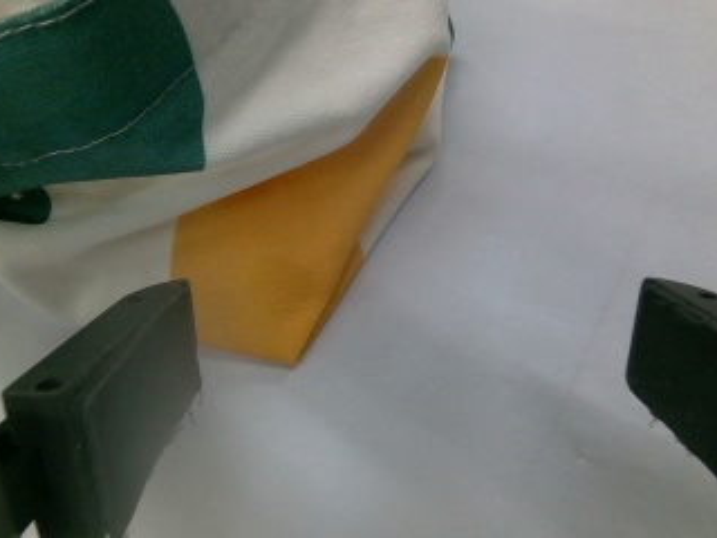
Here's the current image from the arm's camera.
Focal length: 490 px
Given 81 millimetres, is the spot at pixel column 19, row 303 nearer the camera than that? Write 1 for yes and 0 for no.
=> 0
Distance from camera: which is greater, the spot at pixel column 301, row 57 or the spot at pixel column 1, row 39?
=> spot at pixel column 301, row 57
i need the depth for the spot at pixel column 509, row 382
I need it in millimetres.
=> 136
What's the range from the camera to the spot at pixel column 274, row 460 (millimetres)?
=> 140
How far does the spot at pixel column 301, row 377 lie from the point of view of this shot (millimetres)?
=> 148
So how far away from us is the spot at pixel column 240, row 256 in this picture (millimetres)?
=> 142
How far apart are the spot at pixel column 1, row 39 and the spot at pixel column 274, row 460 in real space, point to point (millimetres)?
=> 116
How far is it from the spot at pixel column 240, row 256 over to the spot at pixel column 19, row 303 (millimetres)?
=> 101
